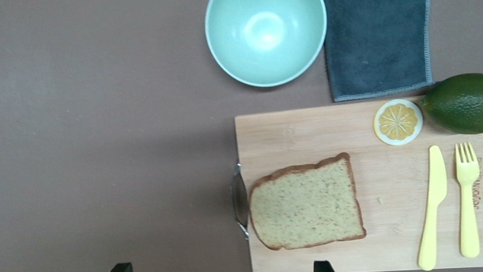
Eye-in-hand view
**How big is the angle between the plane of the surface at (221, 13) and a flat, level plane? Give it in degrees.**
55°

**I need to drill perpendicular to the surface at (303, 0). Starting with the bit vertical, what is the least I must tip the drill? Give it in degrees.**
52°

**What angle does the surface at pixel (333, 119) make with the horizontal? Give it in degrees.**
2°

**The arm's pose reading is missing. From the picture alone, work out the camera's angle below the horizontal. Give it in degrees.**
80°

